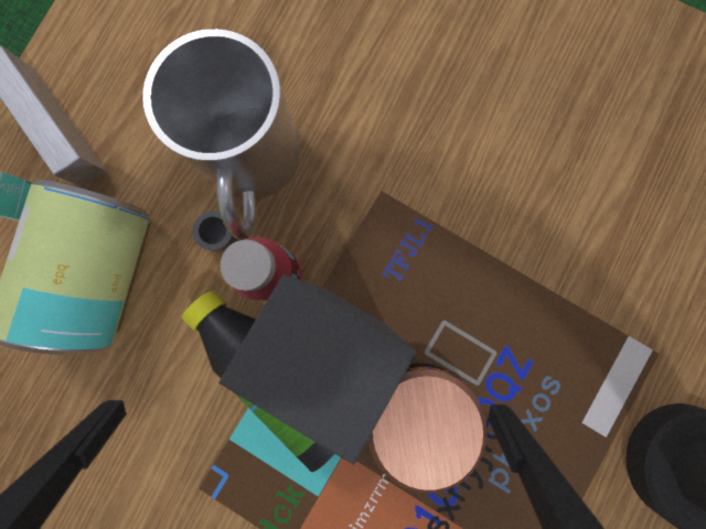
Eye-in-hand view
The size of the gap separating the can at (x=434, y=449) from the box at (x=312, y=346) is 2 centimetres.
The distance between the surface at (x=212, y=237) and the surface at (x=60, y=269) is 10 centimetres.
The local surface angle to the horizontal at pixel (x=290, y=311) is 0°.
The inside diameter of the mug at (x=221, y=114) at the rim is 7 centimetres.
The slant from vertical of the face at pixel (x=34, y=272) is 84°.
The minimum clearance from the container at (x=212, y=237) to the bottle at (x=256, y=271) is 2 centimetres.
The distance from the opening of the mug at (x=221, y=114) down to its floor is 9 centimetres.
